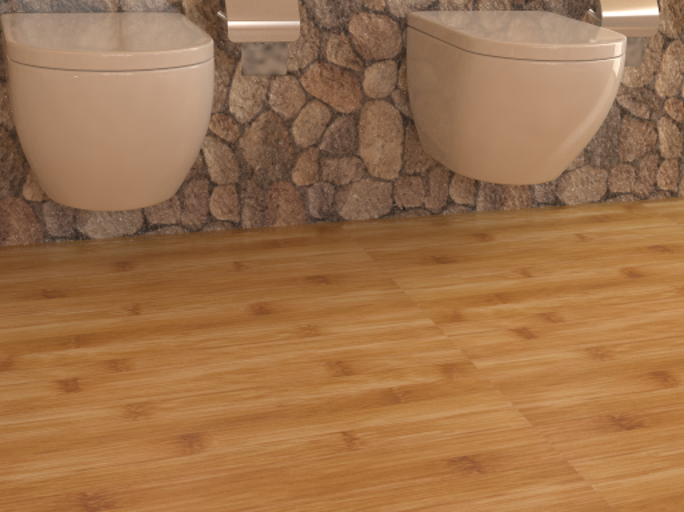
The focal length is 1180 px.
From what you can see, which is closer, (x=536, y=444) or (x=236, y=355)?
(x=536, y=444)

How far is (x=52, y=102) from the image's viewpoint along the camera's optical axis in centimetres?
214

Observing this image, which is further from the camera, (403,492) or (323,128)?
(323,128)

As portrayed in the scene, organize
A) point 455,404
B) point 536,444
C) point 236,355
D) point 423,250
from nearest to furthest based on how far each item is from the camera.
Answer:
1. point 536,444
2. point 455,404
3. point 236,355
4. point 423,250

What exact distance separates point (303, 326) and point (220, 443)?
0.48 m

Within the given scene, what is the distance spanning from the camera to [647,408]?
1.94m

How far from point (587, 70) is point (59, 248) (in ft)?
3.99

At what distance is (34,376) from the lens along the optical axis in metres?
2.05

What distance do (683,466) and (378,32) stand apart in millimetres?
1369

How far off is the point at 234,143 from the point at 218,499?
1.22 metres

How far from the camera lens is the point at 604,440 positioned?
1831mm

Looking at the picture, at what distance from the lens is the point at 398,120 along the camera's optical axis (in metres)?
2.83

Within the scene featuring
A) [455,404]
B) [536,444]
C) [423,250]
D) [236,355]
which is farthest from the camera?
[423,250]

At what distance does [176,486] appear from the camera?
1.71 metres

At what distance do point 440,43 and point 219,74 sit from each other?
1.65 ft

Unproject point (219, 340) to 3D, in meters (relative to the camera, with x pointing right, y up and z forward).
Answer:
(-0.22, -0.16, 2.20)

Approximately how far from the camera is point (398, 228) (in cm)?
286

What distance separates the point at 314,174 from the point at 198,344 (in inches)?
29.4

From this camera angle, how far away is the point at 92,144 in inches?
86.2

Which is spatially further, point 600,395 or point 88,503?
point 600,395

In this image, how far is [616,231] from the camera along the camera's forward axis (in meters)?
2.87

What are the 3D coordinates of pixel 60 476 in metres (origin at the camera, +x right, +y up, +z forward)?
(-0.40, -0.32, 1.73)

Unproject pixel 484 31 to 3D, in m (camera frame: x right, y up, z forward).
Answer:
(0.30, 0.47, 2.48)
